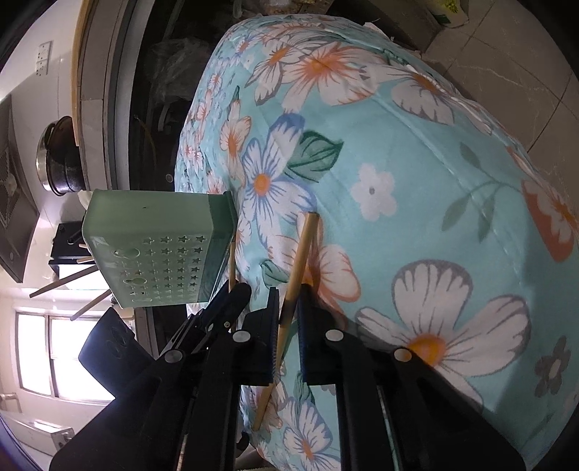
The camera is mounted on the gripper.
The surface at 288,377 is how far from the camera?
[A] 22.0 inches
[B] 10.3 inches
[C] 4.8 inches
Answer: [C]
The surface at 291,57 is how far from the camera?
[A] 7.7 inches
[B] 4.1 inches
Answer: [B]
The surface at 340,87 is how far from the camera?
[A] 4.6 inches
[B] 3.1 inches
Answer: [B]
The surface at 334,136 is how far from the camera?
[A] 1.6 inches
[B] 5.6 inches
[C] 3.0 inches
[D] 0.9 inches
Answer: [C]
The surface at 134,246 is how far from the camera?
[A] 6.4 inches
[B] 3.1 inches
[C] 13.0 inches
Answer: [A]
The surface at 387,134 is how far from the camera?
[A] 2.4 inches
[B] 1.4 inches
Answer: [A]
